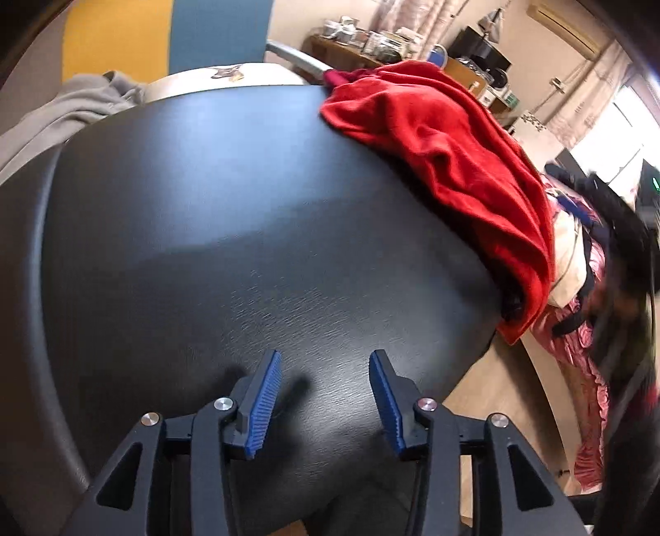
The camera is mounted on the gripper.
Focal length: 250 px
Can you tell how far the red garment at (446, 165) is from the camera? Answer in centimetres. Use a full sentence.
From the viewpoint of this photo, the red garment at (446, 165) is 28.0 cm away.

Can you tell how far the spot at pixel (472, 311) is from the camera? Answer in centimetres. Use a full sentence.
The distance between the lens and the spot at pixel (472, 311) is 23.8 cm.

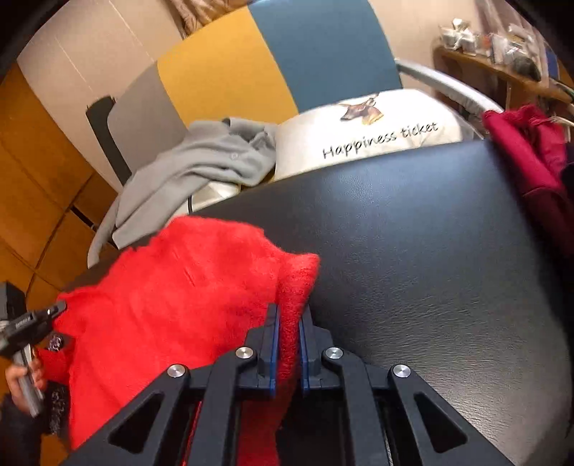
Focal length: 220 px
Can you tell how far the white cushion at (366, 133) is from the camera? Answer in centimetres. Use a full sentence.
From the viewpoint of this photo, the white cushion at (366, 133) is 38.1 cm away.

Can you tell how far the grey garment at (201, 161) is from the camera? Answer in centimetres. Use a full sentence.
The distance between the lens and the grey garment at (201, 161) is 52.0 cm.

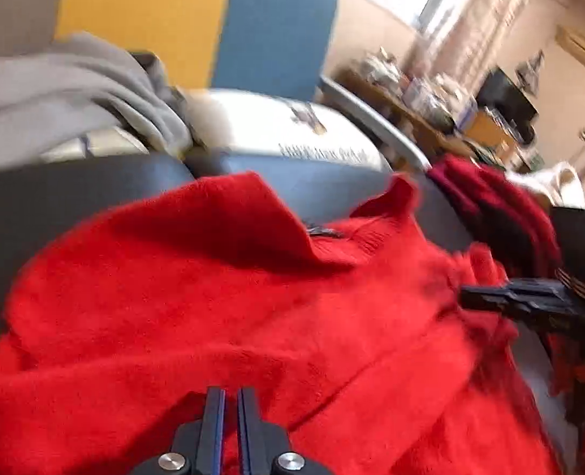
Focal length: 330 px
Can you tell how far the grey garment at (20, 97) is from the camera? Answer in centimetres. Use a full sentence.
From the viewpoint of this photo, the grey garment at (20, 97) is 34.7 cm away.

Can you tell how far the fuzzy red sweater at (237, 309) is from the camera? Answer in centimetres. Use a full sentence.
The distance between the lens and the fuzzy red sweater at (237, 309) is 17.0 cm.

